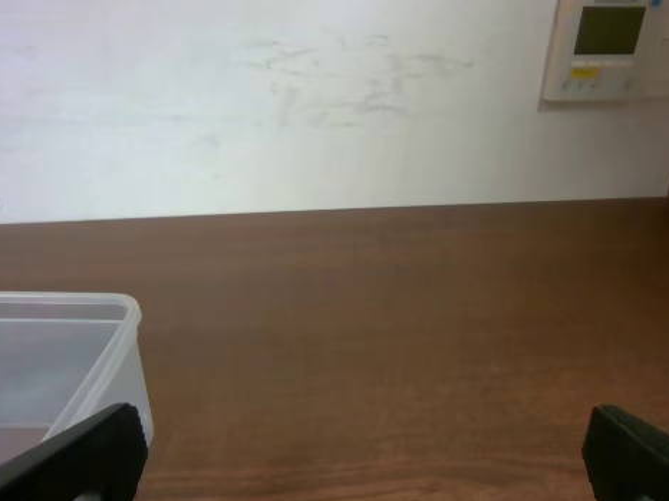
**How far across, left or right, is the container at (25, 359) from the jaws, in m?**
left 0.204

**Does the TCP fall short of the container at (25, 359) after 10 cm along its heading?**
Yes

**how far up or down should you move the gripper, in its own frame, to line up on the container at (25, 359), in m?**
down 0.102

